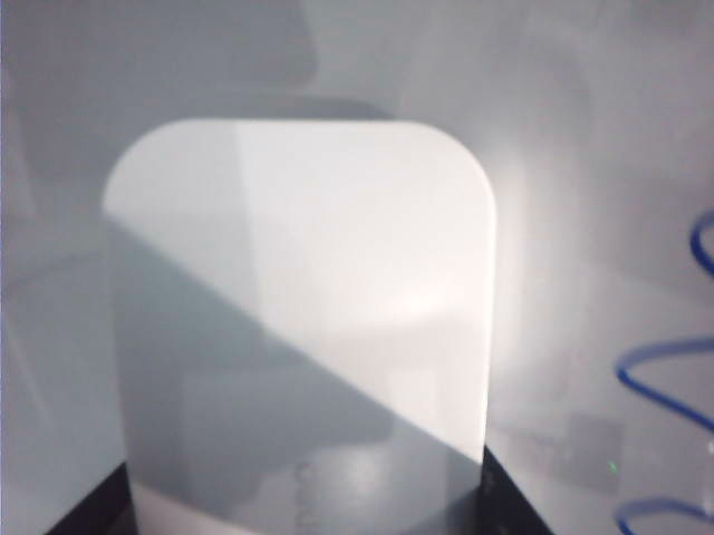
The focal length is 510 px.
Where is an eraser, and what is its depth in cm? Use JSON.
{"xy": [302, 313], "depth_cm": 8.7}
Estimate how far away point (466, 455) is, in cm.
9.2
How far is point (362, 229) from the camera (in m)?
0.085
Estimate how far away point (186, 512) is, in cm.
9.1
